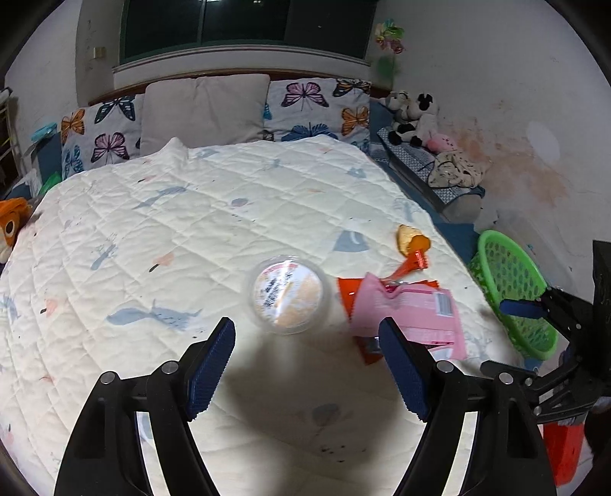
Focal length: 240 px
how about the grey cushion near [201, 110], is it farther than 1.5 metres from the camera
Return a boolean.

false

Find the distance between the spot at [133, 289] and the camera. Measure in metres.

0.190

0.1 metres: is the yellow-orange wrapper near [411, 237] farther than that from the camera? Return a boolean.

true

How far off is the pink wrapper near [411, 312] from whoever took this picture in metres?

0.168

what is distance of the spot at [389, 328] to the camera
Measure in metres.

0.101

What depth would a depth sensor at the camera report for the spot at [282, 77] in metres?

0.847

